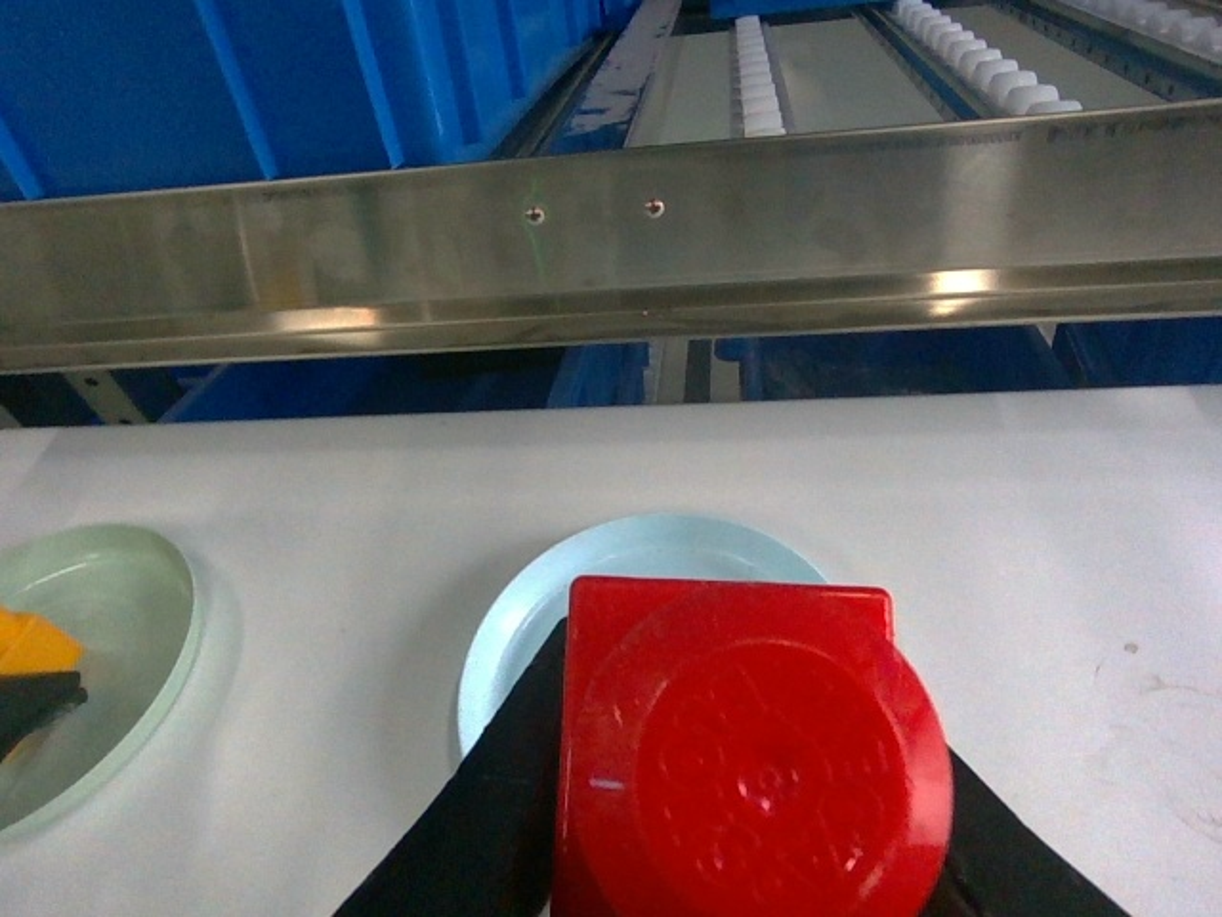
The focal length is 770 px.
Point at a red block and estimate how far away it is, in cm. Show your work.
Pixel: (757, 763)
Endpoints: (562, 746), (947, 761)
Size in the image = √((947 − 562)² + (761 − 746)²) = 385 px
Actual size ≈ 3.1 cm
Depth = focal length × actual size ÷ size in the image = 770 × 3.1 ÷ 385 = 6.2 cm
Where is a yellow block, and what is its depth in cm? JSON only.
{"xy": [35, 648], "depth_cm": 37.5}
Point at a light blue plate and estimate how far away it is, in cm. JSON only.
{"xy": [638, 545], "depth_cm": 40.4}
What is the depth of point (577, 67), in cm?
57.0
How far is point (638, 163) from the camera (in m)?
0.341
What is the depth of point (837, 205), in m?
0.345
